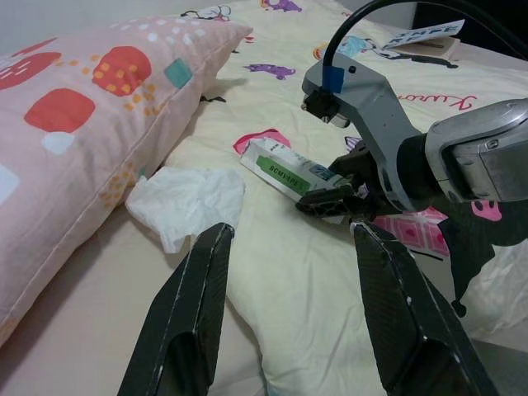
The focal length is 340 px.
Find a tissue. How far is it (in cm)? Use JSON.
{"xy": [180, 202], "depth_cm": 32.7}
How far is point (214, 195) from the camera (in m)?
0.320
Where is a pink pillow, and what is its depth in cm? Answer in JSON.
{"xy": [97, 103], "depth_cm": 32.9}
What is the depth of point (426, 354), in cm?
6.8
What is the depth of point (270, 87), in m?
0.576
